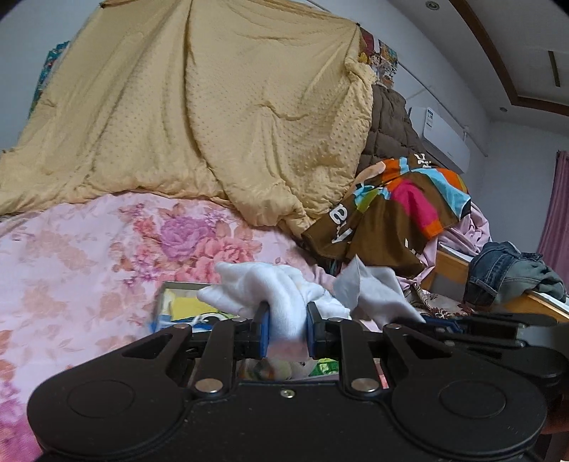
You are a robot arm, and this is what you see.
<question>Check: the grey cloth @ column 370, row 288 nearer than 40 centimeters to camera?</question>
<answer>yep</answer>
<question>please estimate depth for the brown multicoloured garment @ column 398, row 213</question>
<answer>61.8 centimeters</answer>
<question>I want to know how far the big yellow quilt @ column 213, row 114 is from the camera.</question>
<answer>77.3 centimeters</answer>
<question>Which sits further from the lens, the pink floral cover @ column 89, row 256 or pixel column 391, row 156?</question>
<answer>pixel column 391, row 156</answer>
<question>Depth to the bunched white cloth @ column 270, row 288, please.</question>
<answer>13.4 centimeters</answer>
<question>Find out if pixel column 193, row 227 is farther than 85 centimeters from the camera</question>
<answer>nope</answer>
